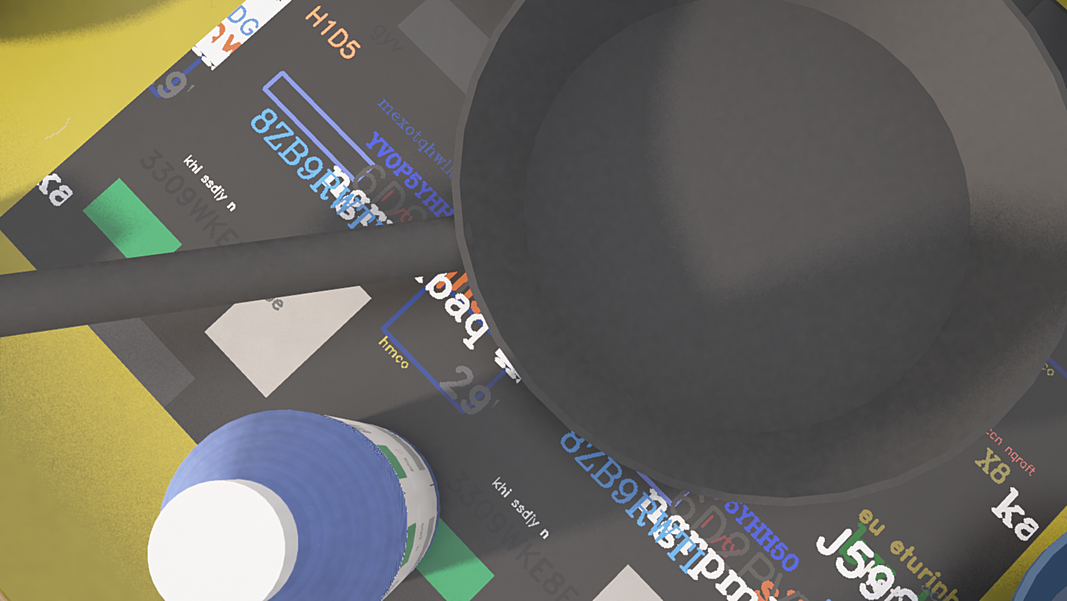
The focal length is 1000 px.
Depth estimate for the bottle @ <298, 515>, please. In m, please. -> 0.242
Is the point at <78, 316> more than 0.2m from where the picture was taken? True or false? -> true
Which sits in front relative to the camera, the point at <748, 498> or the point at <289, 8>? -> point at <748, 498>
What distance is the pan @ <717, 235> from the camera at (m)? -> 0.414
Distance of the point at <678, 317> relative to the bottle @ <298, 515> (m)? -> 0.208
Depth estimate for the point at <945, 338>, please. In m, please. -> 0.404
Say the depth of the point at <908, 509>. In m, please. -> 0.401
